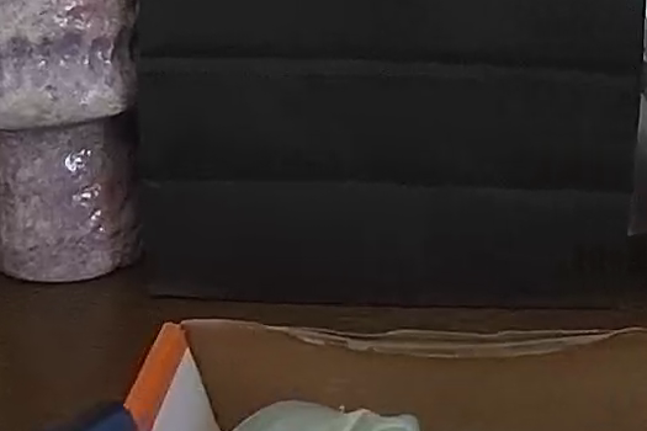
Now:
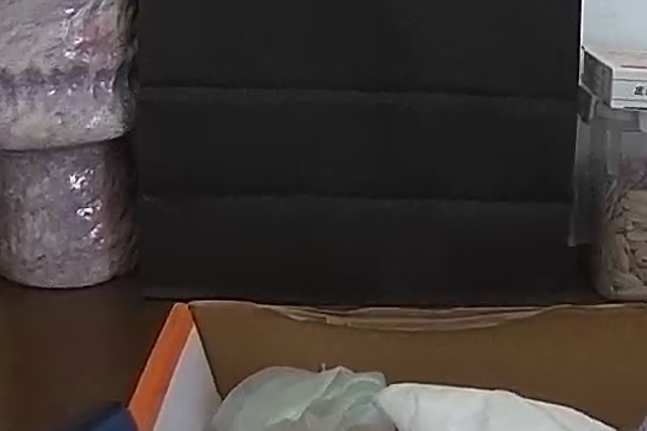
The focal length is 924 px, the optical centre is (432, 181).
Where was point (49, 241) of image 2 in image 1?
[43, 230]
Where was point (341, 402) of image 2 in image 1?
out of view
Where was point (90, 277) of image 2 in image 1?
[89, 270]
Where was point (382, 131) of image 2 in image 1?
[417, 108]
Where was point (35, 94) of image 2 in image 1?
[22, 66]
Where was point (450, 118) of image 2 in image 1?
[495, 94]
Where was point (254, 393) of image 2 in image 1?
out of view
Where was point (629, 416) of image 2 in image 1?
out of view
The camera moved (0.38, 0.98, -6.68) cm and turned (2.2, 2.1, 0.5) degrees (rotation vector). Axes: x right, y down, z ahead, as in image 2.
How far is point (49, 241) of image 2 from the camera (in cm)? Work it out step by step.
Match in image 1: (43, 230)
Lens distortion: too large to triangulate
Depth ≈ 53.0 cm
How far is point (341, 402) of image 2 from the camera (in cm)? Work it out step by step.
Match in image 1: out of view, so can't triangulate
Depth ≈ 30.8 cm
